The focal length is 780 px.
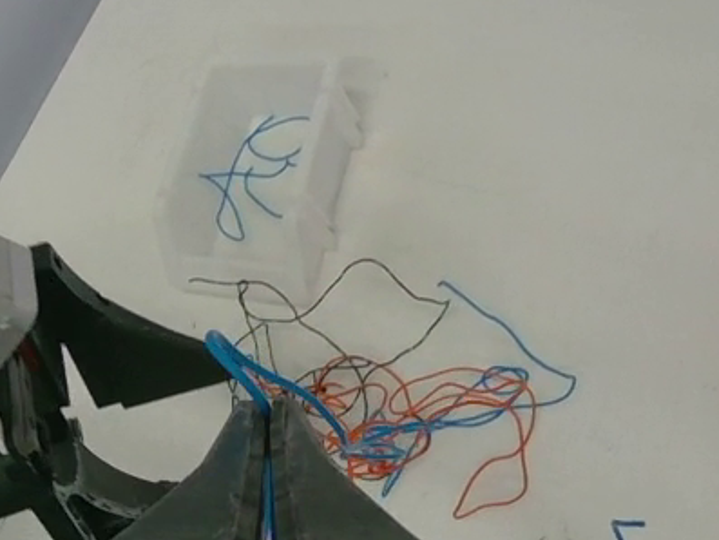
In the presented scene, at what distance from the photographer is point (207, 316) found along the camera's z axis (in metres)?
0.620

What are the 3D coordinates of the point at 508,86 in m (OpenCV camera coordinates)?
(0.110, -0.139, 0.620)

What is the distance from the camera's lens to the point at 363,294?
23.07 inches

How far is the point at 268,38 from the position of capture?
0.715 metres

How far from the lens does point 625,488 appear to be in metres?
0.484

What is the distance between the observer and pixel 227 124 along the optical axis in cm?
65.7

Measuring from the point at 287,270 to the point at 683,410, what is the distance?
272 millimetres

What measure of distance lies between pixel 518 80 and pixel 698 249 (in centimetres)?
18.6

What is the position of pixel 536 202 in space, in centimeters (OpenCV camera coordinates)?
(12.3, -4.7, 57.4)

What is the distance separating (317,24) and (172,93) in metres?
0.148

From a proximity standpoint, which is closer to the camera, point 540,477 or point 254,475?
point 254,475

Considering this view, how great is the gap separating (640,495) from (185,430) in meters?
0.320

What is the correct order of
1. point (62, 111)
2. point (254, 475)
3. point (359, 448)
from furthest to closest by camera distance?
point (62, 111), point (359, 448), point (254, 475)

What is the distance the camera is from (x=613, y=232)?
549 millimetres

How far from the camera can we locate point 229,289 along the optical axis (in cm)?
62.2

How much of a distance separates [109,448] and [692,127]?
0.488 metres

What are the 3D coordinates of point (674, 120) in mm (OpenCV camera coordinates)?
(214, -101, 569)

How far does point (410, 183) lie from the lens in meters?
0.611

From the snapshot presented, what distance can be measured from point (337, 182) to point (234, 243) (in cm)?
9.9

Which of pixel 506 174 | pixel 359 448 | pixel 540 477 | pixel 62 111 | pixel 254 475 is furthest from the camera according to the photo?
pixel 62 111

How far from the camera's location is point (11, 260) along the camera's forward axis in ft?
0.871

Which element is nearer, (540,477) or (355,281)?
(540,477)

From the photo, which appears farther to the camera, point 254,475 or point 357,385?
point 357,385
